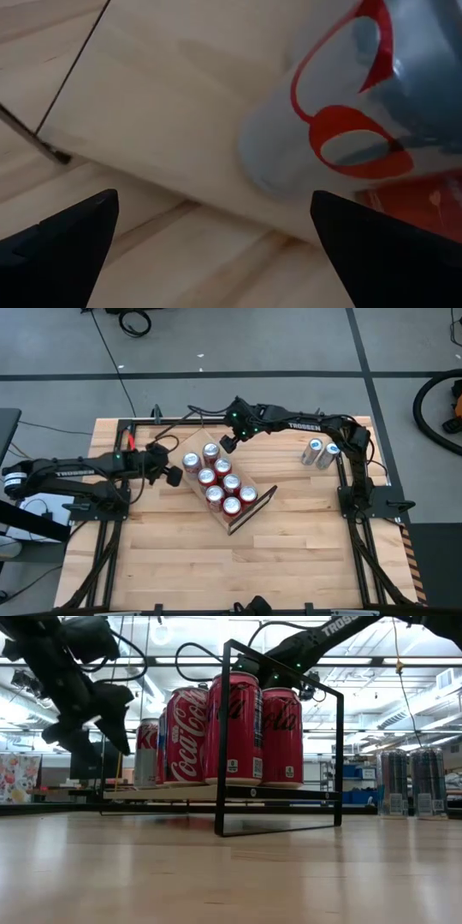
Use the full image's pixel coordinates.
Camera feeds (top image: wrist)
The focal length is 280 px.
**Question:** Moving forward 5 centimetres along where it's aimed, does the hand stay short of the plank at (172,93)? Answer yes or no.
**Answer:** yes

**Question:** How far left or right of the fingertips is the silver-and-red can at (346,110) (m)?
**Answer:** 0.047 metres right

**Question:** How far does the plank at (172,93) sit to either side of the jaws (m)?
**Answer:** 0.023 metres left

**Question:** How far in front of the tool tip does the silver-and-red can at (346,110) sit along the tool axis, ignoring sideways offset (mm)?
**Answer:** 6 millimetres

